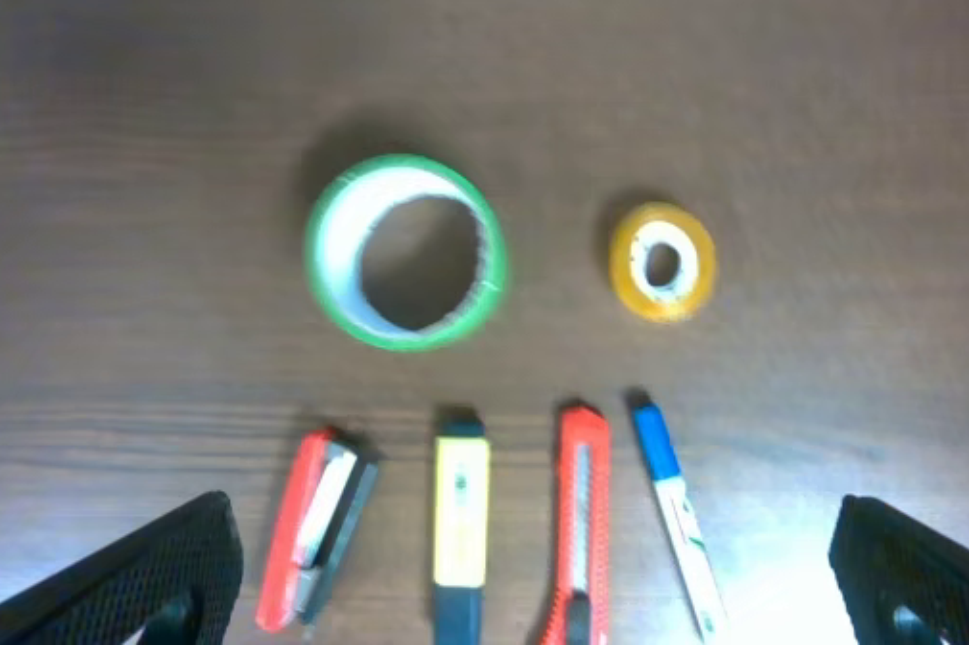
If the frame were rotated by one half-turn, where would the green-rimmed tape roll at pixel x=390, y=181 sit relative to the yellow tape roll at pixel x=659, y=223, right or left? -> right
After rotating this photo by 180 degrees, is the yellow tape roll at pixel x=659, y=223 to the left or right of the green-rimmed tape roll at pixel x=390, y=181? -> left
